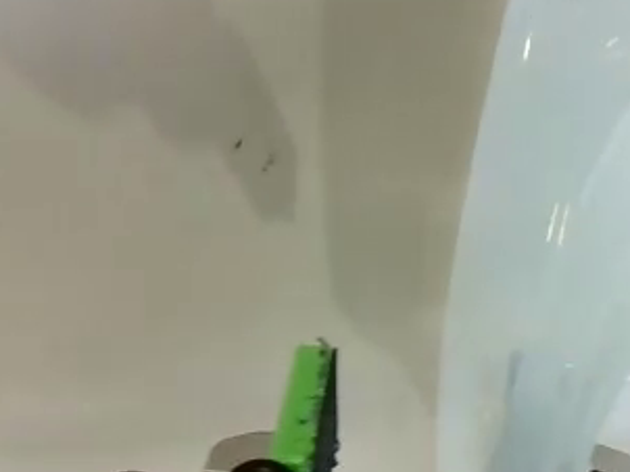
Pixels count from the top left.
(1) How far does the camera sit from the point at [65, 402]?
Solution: approx. 0.208 m
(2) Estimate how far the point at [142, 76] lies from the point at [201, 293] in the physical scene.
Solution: approx. 0.060 m
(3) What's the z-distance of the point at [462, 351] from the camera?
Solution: approx. 0.208 m
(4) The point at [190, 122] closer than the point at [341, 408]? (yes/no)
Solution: yes
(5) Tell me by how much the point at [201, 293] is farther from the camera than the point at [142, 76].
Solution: approx. 0.035 m
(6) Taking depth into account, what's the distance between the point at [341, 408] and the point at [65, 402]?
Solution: approx. 0.080 m
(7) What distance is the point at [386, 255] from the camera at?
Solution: approx. 0.188 m
